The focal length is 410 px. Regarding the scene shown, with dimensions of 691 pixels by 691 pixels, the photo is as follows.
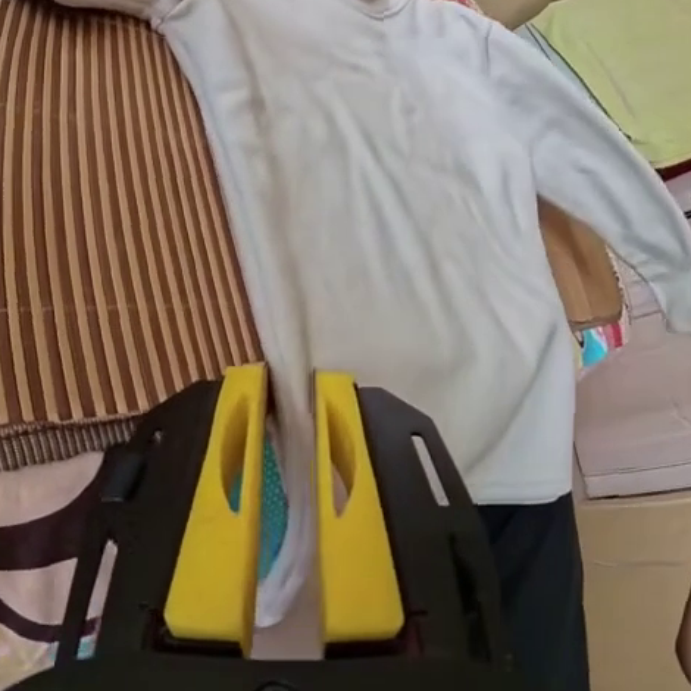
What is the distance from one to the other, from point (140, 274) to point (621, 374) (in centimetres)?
291.8

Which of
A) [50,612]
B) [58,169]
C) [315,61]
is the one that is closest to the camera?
[50,612]

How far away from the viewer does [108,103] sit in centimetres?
21.7

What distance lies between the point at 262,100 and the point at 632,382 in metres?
2.839

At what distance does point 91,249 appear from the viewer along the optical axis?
19.0 cm

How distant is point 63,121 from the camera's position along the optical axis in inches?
7.55

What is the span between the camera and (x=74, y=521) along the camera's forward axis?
0.150 m

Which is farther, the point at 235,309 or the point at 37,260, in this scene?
the point at 235,309

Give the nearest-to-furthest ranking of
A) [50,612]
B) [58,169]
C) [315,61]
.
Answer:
[50,612] < [58,169] < [315,61]

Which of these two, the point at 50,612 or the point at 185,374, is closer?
the point at 50,612

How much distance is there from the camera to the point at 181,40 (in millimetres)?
268

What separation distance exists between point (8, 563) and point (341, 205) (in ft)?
1.090

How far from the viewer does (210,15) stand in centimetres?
28.9

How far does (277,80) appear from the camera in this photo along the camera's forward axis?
33.3 centimetres

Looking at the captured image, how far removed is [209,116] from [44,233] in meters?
0.155

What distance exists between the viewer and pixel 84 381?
0.171 metres

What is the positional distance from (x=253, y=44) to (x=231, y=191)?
0.611ft

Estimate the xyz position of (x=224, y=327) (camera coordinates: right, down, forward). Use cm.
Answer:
(-7.1, -1.1, 23.9)

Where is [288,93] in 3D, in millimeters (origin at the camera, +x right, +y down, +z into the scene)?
(-45, -230, 338)

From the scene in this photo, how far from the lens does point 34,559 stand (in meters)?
0.133

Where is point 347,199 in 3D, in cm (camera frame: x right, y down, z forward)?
(0.4, -12.5, 34.5)

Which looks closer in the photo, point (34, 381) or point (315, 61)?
point (34, 381)

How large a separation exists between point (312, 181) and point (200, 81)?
120 mm
